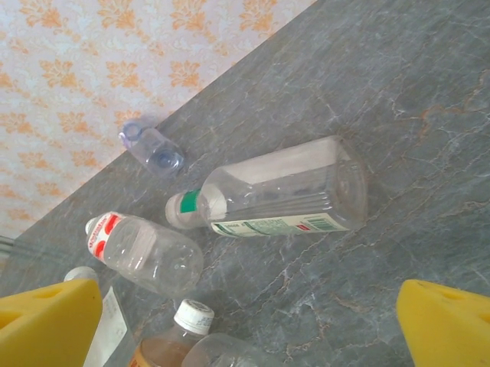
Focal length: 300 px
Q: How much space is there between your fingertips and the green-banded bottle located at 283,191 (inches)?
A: Distance is 5 in.
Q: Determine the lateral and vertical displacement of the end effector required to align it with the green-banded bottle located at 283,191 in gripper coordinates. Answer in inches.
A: Go 1 in right and 1 in down.
